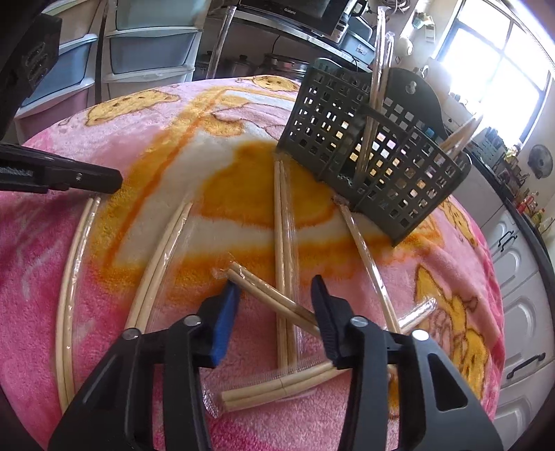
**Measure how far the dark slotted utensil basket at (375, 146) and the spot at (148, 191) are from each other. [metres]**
about 0.206 metres

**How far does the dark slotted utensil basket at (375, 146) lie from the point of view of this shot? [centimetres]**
about 18.1 centimetres

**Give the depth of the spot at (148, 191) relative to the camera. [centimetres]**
about 14.4 centimetres

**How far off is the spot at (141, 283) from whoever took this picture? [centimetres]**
about 10.0 centimetres

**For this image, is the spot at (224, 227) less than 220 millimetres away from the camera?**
yes

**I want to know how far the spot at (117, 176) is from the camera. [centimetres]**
about 12.4 centimetres

